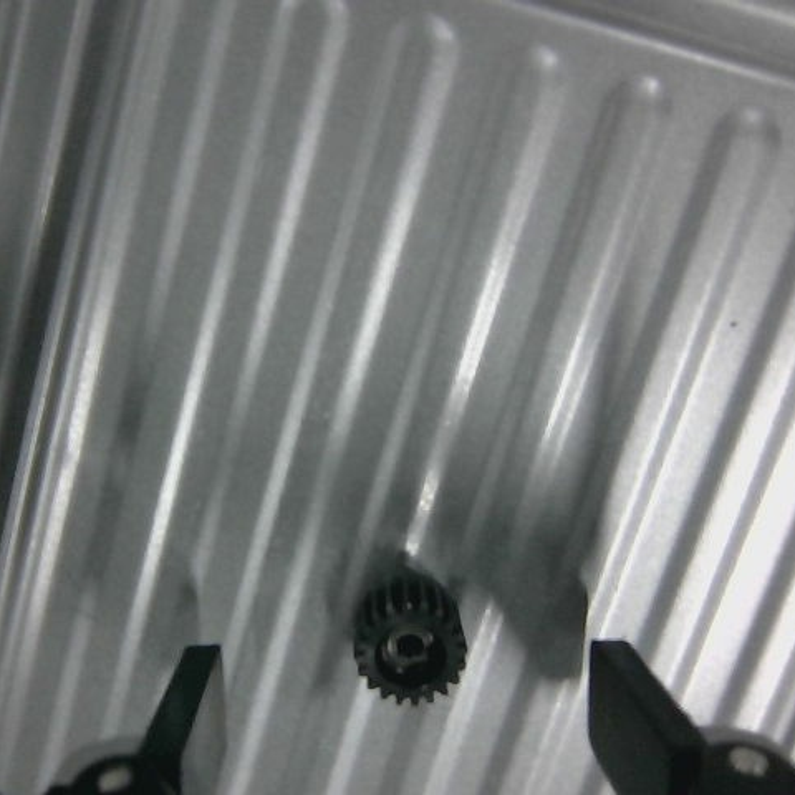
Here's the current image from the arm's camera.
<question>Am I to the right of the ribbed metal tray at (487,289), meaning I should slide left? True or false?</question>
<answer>false</answer>
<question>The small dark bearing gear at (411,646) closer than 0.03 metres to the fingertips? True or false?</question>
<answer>true</answer>
